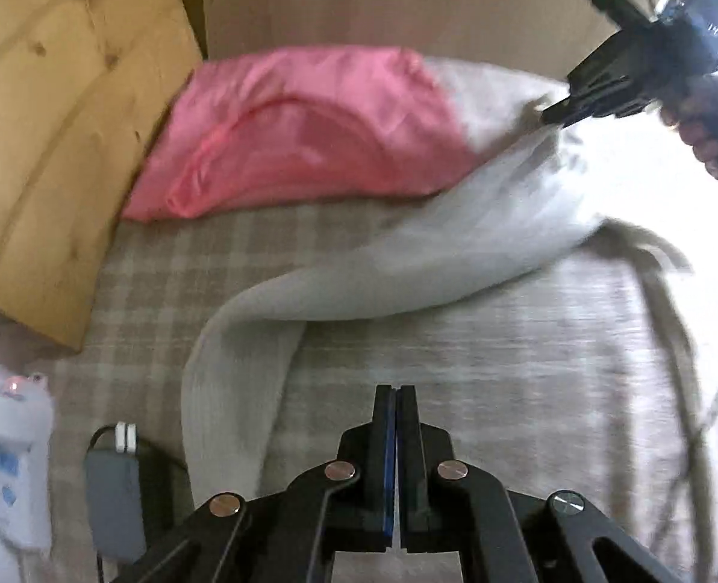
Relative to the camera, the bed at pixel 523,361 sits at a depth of 0.208 metres.
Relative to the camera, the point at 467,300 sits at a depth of 0.230 metres.
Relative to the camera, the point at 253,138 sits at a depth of 0.272 metres.
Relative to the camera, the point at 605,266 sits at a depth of 0.237 metres.
